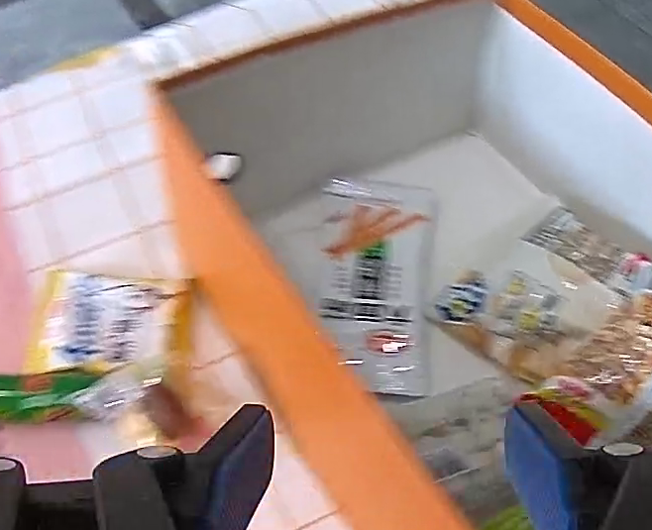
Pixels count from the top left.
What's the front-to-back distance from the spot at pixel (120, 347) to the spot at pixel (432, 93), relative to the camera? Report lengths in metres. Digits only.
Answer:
0.077
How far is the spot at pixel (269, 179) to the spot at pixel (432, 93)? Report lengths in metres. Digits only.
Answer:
0.112
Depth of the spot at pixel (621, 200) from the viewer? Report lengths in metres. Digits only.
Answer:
0.384
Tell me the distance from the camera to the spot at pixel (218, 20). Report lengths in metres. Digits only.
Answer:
0.542
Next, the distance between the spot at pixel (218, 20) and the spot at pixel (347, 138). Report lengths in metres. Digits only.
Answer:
0.198
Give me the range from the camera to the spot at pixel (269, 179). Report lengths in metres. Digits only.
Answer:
0.404
